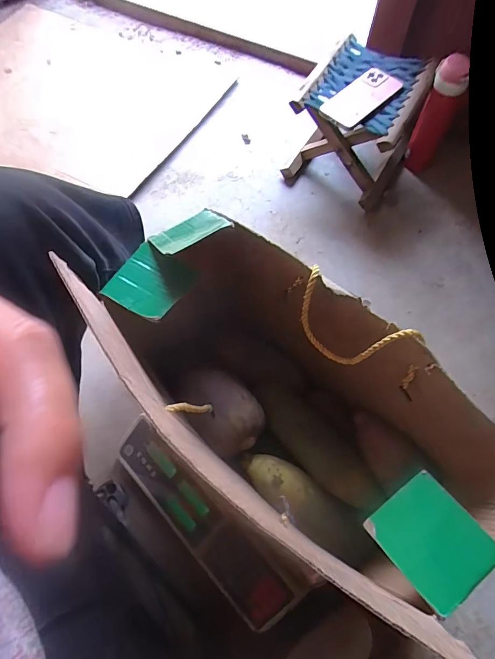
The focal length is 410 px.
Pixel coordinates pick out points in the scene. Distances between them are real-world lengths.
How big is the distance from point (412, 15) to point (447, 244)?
0.46 m

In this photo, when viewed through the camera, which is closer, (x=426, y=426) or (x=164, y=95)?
(x=426, y=426)

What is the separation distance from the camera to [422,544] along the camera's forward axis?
28.6 cm

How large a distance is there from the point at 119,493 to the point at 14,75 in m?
1.13

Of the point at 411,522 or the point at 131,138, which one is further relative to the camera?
the point at 131,138

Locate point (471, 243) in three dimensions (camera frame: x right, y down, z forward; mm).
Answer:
(459, -176, 839)

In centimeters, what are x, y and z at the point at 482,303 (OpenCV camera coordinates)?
(44.6, -4.9, 77.4)

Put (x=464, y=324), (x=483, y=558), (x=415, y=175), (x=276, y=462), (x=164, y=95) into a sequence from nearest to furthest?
1. (x=483, y=558)
2. (x=276, y=462)
3. (x=464, y=324)
4. (x=415, y=175)
5. (x=164, y=95)

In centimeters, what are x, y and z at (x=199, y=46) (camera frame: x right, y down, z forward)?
(-13.6, -79.9, 115.2)

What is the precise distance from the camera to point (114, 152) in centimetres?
138.3

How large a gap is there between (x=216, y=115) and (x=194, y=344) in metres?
0.75

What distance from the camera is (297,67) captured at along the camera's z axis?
3.651 feet

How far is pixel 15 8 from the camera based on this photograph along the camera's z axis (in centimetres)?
121.0

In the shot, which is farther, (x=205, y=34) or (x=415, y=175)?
(x=205, y=34)

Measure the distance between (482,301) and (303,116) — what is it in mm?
581

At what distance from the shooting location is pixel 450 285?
0.79m

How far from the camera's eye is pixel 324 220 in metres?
0.88

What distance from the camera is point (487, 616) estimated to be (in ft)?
1.83

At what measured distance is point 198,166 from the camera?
958mm

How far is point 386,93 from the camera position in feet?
2.51

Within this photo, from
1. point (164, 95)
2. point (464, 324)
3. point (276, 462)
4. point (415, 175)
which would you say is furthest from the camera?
point (164, 95)

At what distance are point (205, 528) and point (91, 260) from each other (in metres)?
0.40

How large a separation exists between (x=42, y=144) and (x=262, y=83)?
0.56 metres
